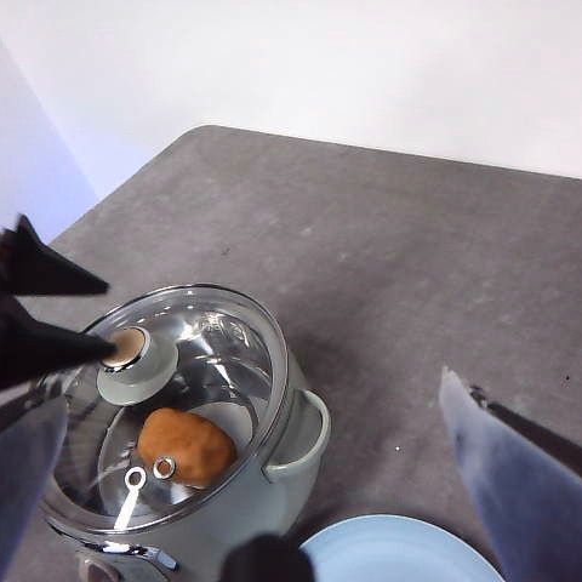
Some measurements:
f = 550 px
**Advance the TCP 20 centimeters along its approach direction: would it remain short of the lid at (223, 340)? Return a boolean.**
true

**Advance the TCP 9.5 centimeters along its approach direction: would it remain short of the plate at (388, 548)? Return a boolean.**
true

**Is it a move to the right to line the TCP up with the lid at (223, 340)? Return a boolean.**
false

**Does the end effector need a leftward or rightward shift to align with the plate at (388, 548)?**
Easy: right.

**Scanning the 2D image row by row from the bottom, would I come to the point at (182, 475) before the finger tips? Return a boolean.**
True.

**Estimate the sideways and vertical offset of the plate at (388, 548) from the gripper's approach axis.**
Move the gripper 10.3 centimeters to the right and 27.7 centimeters down.

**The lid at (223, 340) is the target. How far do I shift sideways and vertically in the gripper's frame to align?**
To line the gripper up with the lid at (223, 340) in its own frame, it should move 3.4 centimeters to the left and 16.8 centimeters down.

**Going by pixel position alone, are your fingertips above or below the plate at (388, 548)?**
In the picture, the fingertips are above the plate at (388, 548).

